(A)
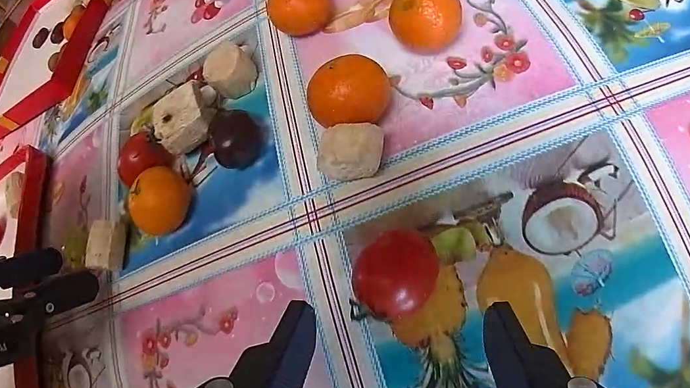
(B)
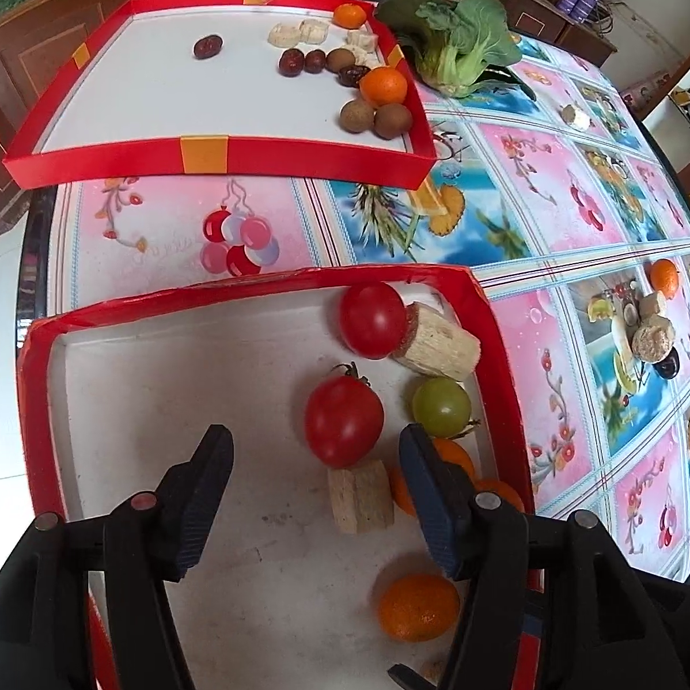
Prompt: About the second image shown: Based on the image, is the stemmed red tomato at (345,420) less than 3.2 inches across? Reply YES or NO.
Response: YES

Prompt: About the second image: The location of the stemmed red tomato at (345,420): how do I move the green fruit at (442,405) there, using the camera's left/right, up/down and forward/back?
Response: 1.7 inches left, 0.1 inches down, 0.5 inches back

